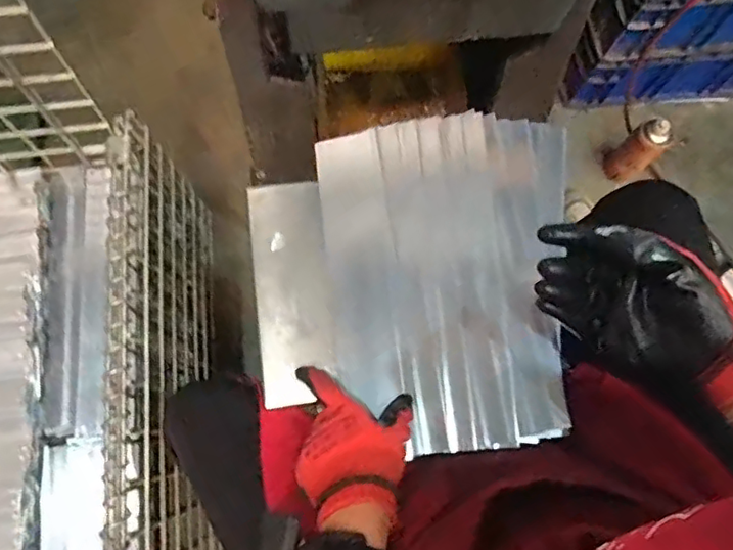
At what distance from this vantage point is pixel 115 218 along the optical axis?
2.243ft

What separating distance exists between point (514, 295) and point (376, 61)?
2.498 feet

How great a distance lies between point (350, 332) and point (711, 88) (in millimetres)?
1095

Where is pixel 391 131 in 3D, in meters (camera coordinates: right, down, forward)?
(0.026, -0.150, 0.636)

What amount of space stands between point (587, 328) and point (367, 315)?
20.7cm

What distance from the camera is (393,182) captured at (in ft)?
2.05

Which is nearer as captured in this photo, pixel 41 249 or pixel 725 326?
pixel 725 326

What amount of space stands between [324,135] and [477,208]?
1.899ft

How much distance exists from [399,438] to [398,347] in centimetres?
10.1

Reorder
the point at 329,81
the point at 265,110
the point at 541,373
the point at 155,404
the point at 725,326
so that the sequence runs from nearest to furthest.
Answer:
1. the point at 725,326
2. the point at 541,373
3. the point at 155,404
4. the point at 265,110
5. the point at 329,81

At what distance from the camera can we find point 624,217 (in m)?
0.65

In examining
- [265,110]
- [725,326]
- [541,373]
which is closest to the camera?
[725,326]

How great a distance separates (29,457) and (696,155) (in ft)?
4.17

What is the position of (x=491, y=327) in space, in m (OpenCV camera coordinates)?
(0.118, 0.050, 0.576)

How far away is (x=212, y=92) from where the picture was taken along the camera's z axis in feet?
4.05

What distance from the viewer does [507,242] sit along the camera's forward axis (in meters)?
0.61

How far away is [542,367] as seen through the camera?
568mm

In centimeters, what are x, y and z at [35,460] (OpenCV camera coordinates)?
(-38.1, 21.3, 70.1)

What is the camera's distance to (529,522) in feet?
1.34

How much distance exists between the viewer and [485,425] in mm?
560

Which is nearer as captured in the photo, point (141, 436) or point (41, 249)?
point (141, 436)

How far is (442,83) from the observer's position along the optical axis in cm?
113.0

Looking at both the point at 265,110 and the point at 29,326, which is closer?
the point at 29,326
